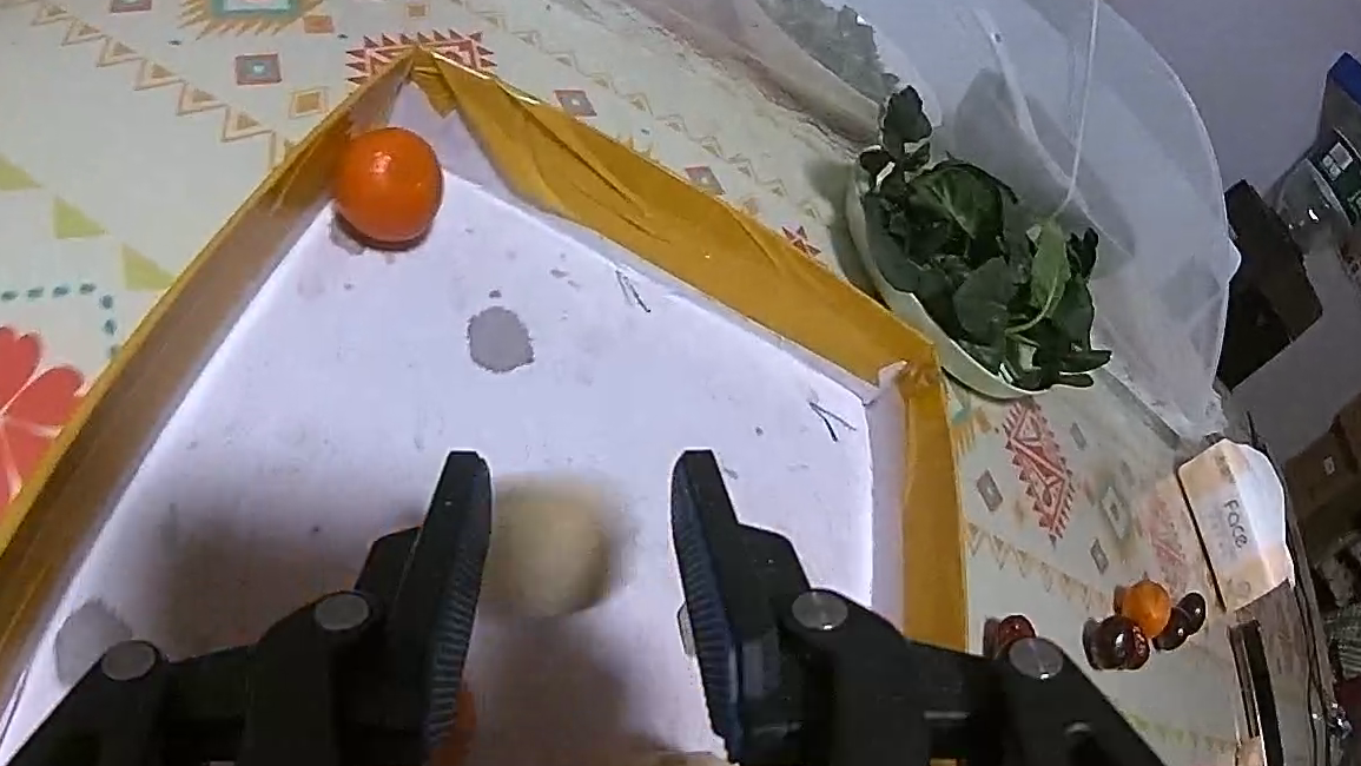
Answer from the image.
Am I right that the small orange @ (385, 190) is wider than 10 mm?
yes
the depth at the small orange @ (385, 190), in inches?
8.0 in
